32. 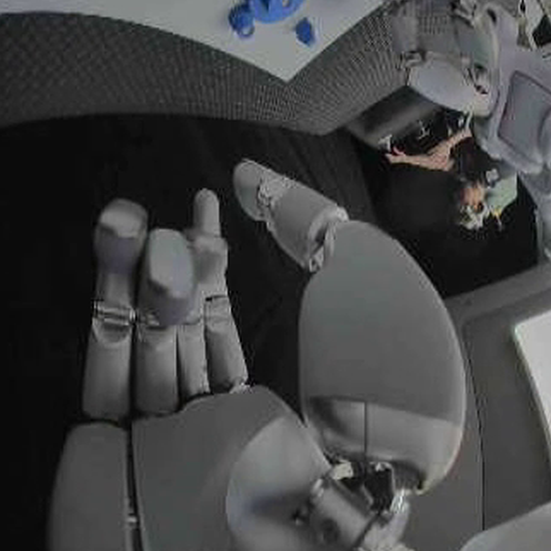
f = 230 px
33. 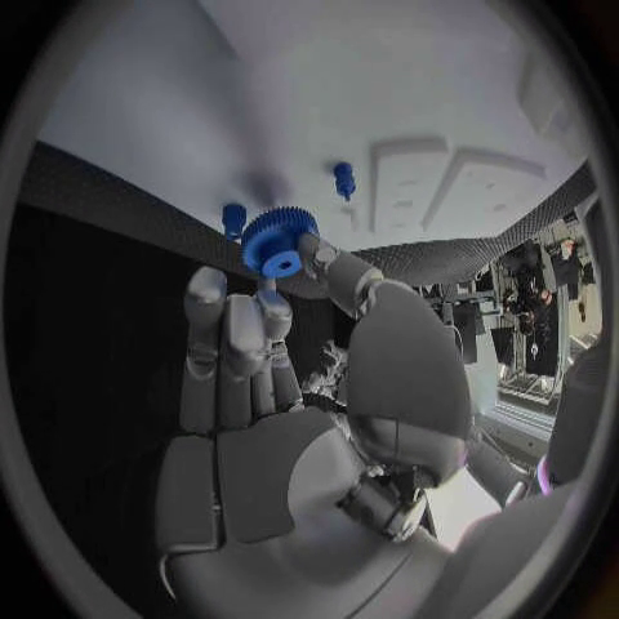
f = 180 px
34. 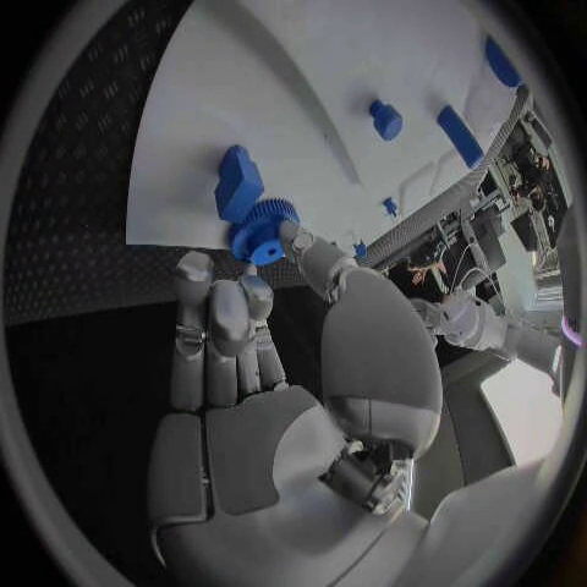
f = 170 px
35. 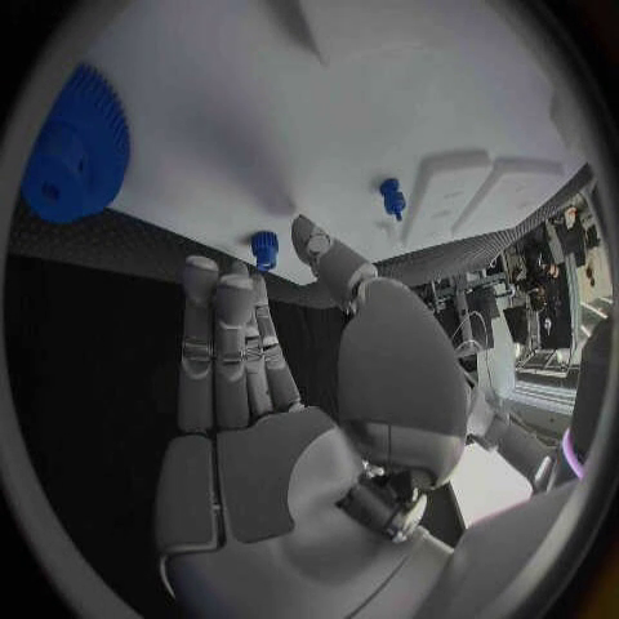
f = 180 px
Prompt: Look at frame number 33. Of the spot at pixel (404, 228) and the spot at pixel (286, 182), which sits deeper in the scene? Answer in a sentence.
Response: For the spot at pixel (404, 228) versus the spot at pixel (286, 182), the deeper object is the spot at pixel (404, 228).

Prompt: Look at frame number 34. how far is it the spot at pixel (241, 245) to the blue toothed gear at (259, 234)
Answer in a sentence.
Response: The Euclidean distance from the spot at pixel (241, 245) to the blue toothed gear at (259, 234) measures 0.017 meters.

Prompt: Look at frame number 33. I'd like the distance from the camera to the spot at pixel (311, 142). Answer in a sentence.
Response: The camera's distance to the spot at pixel (311, 142) comes out to 0.088 meters.

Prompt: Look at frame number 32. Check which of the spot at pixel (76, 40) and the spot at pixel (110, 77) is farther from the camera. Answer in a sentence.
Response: Given the spot at pixel (76, 40) and the spot at pixel (110, 77), the farther one from the lens is the spot at pixel (110, 77).

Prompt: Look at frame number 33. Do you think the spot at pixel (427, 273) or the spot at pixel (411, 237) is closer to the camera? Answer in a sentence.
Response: Between the spot at pixel (427, 273) and the spot at pixel (411, 237), the one closer to the camera is the spot at pixel (411, 237).

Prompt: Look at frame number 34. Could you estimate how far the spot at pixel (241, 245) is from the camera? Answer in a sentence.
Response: The distance between the lens and the spot at pixel (241, 245) is 0.121 meters.

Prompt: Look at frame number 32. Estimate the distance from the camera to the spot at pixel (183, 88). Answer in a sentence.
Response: The spot at pixel (183, 88) has a depth from the camera of 0.215 meters.

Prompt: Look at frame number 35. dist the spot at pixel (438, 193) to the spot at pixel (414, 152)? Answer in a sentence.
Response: The 3D distance between the spot at pixel (438, 193) and the spot at pixel (414, 152) comes to 0.039 meters.

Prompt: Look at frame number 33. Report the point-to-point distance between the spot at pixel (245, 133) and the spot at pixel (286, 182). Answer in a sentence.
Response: The segment joining the spot at pixel (245, 133) and the spot at pixel (286, 182) has a length of 0.048 meters.

